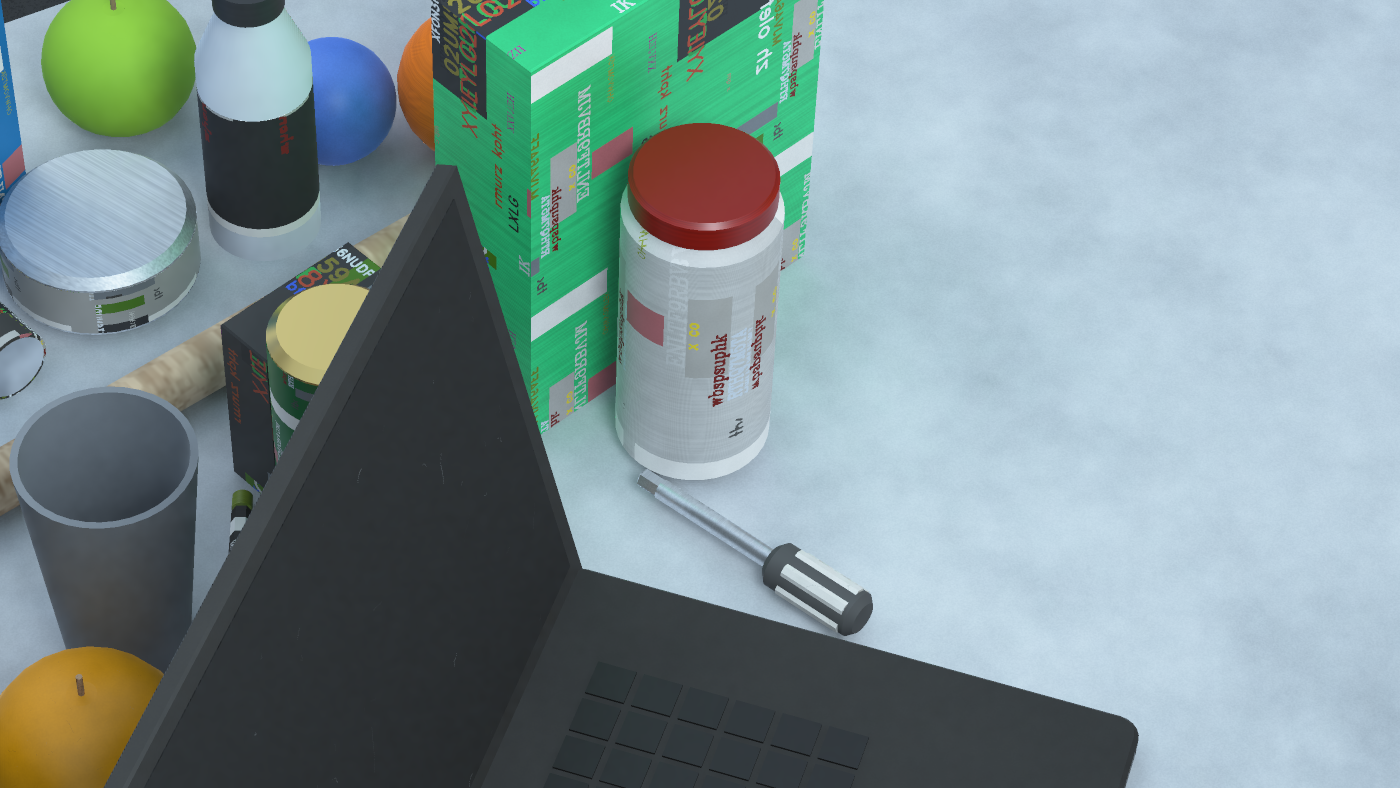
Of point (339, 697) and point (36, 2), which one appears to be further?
point (36, 2)

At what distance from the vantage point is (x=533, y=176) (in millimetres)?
1421

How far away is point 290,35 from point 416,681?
1.064ft

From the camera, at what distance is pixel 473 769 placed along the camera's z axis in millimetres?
1394

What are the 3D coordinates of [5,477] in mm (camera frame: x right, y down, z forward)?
(-280, 34, 1484)

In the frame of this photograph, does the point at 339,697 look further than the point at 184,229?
No

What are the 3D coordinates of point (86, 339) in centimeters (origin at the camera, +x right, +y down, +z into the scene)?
(-26.2, -2.3, 156.7)

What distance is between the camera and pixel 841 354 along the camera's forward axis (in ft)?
5.170

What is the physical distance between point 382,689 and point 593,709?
0.139 m

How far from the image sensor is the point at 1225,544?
59.55 inches

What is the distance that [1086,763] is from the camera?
4.662 ft

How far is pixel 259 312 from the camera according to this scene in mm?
1458

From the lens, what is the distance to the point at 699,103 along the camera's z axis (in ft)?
4.848

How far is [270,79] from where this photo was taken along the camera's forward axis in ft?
5.007

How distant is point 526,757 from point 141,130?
38.0 centimetres

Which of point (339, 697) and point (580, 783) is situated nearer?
point (339, 697)

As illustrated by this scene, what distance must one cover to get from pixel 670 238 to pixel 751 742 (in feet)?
0.648

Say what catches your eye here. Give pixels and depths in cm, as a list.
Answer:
- jar [698, 300]: 143.7 cm
- cup [108, 480]: 143.0 cm
